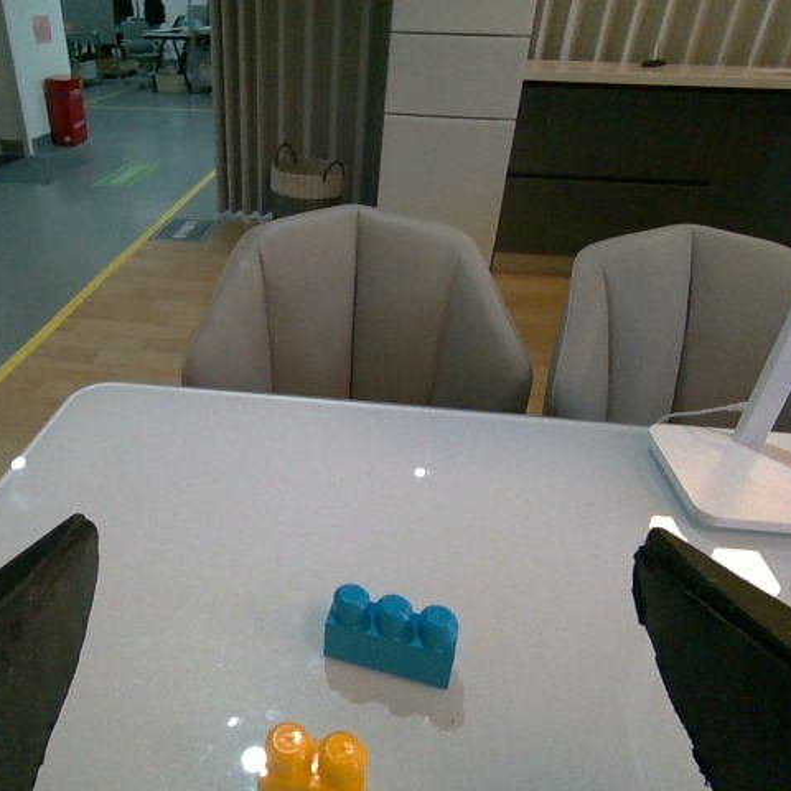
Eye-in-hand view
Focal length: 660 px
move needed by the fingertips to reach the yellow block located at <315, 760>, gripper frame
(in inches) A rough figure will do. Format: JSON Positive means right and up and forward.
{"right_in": 0, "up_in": -12, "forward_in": 6}
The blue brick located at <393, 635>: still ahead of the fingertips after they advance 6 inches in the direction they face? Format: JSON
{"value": true}
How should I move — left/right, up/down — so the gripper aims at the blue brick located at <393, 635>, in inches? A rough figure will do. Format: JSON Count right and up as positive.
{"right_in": 2, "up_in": -12}
